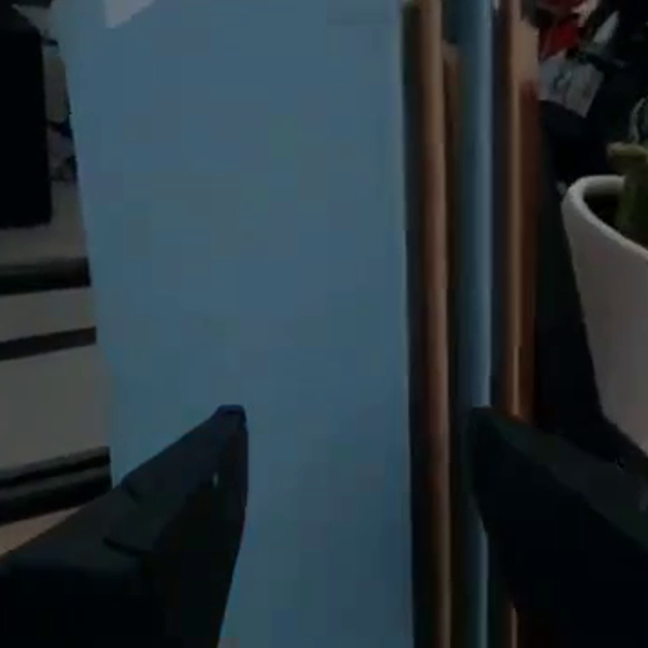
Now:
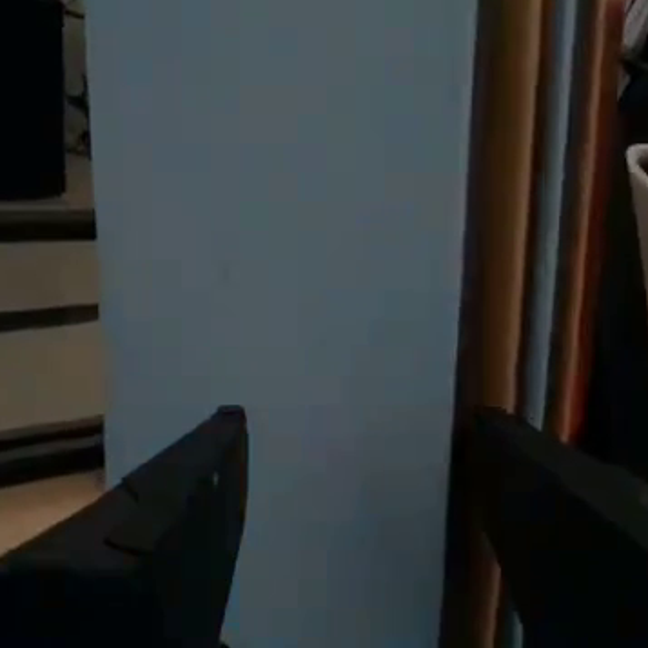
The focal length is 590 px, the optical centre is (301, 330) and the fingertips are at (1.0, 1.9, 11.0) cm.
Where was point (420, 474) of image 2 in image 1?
[385, 481]
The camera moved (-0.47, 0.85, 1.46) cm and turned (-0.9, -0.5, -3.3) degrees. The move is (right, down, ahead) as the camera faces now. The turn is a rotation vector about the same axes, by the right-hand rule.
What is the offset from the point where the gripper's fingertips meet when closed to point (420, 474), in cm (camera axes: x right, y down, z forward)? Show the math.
In image 1: (385, 481)
Lens distortion: small
Without the rotation = (385, 481) rotated by (0.9, 0.5, 3.3) degrees = (381, 476)
Shift in x = 381 - 420 = -39 px
Pixels from centre = 381 - 301 = 80 px
Depth = (focal length * move right - pixels from centre * move ahead) / shift = (590 * (-0.47) - 80 * 1.46) / (-39) = (-277.3 - 116.8) / (-39) = -394.1 / (-39) = 10.1 cm
Right of the camera = (x - centre x) * depth / focal length = (420 - 301) * 10.1 / 590 = 2.0 cm
Down from the camera = (y - centre y) * depth / focal length = (474 - 330) * 10.1 / 590 = 2.5 cm
Offset = (right, down, depth) - fingertips = (2.0, 2.5, 10.1) - (1.0, 1.9, 11.0) = (1.0, 0.6, -0.9) cm
Between the fingers? yes
